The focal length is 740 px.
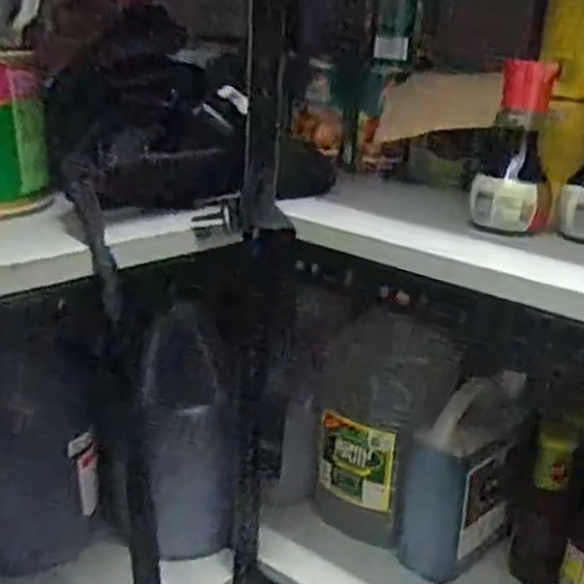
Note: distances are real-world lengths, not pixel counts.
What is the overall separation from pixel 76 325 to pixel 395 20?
1.460 ft

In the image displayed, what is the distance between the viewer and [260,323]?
77.8 cm

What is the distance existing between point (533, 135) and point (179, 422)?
43.1cm

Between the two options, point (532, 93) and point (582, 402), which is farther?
point (582, 402)

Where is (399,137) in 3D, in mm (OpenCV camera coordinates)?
(116, -163, 806)

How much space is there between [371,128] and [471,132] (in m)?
0.11

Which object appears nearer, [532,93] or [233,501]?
[532,93]

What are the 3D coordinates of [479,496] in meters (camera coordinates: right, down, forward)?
(0.198, 0.216, 0.748)

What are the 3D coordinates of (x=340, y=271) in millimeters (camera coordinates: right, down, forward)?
(51, -20, 780)

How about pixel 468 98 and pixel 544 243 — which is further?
pixel 468 98

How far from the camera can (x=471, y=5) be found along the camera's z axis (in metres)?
0.78

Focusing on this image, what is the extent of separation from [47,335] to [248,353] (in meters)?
0.19

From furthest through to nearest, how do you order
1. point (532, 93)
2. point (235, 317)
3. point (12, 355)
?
1. point (235, 317)
2. point (12, 355)
3. point (532, 93)

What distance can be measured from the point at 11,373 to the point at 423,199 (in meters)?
0.47

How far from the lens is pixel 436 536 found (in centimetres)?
75.8

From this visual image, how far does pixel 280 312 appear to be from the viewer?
782mm

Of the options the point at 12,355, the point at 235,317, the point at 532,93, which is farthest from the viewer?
the point at 235,317

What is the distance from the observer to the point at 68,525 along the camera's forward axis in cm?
77.4

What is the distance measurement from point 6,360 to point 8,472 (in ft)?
0.37

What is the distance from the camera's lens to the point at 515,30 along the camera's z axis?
785mm

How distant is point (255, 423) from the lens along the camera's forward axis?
0.79 m

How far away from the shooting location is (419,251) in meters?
0.64

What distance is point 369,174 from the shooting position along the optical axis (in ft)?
2.77
